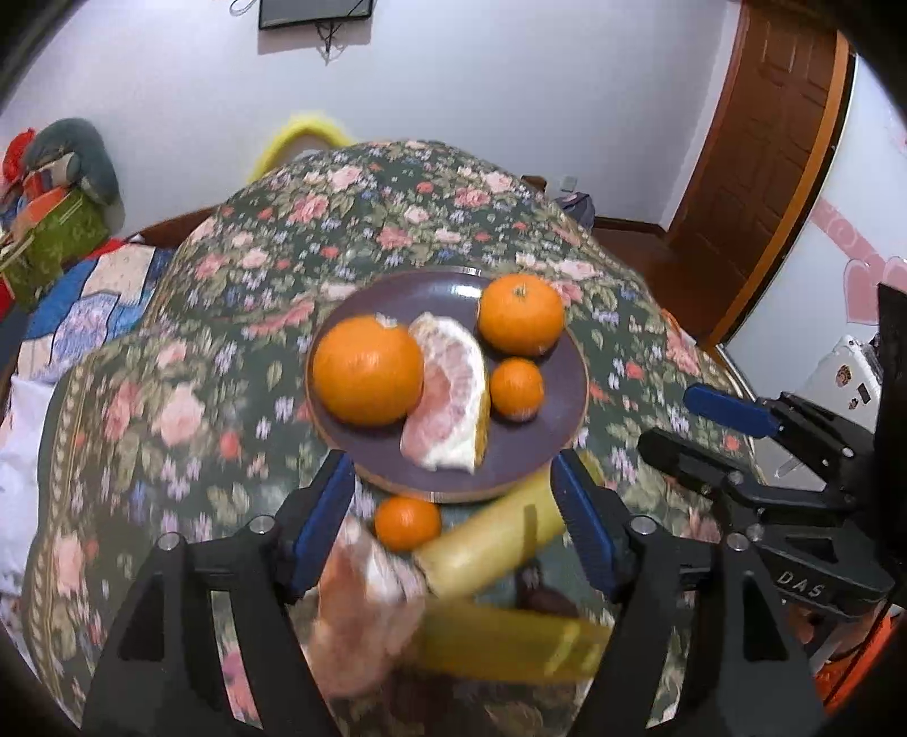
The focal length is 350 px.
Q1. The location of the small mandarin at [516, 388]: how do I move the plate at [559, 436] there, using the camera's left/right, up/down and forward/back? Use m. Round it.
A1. Left 0.03 m, then up 0.03 m, then back 0.00 m.

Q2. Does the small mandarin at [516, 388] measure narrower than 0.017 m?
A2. No.

